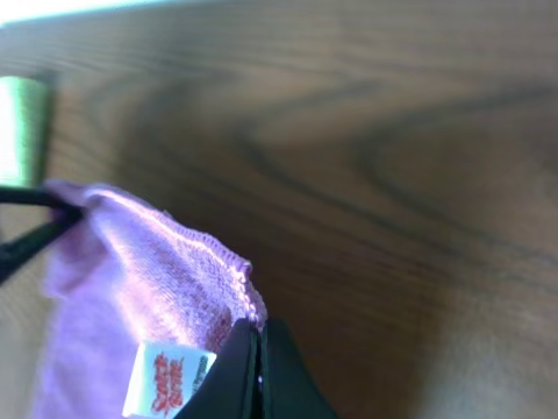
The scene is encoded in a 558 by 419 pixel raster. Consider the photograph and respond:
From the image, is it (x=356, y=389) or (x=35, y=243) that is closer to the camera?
(x=356, y=389)

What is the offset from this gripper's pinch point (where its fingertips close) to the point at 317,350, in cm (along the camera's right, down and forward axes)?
(2.8, 4.5, 11.9)

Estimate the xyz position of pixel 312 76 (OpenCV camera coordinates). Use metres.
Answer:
(0.021, -0.084, 0.238)

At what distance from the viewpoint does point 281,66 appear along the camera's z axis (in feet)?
0.822

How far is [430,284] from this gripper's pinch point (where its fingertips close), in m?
0.124

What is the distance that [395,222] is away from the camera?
7.94 inches

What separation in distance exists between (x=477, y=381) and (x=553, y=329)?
1.53 inches

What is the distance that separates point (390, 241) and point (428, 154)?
0.049 m

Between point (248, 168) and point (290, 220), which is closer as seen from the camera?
point (290, 220)

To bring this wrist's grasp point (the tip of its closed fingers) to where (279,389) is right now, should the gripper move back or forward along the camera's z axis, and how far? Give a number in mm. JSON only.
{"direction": "back", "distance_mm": 35}

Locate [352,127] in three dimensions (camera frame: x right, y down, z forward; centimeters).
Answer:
(4.2, -4.7, 22.1)

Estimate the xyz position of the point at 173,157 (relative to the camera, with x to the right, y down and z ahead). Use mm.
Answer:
(-83, -41, 291)

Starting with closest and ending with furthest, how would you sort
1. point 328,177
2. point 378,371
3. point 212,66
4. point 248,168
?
point 378,371
point 328,177
point 248,168
point 212,66

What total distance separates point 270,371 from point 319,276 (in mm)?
156

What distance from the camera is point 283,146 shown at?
0.242 m

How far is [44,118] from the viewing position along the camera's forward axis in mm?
400

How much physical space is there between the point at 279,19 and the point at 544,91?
0.163 meters

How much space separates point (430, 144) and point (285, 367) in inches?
6.43

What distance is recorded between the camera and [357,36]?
8.91 inches

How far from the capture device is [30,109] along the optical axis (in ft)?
1.262

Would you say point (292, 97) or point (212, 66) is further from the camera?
point (212, 66)

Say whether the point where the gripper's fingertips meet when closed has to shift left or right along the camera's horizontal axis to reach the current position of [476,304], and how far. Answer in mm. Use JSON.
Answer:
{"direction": "right", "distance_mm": 97}

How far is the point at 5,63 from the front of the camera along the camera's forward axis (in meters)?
0.479

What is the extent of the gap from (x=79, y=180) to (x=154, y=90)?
12.1cm

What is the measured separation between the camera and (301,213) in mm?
230

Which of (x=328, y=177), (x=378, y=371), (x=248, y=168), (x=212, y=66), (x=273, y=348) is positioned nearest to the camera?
(x=273, y=348)

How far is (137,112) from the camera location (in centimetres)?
32.1
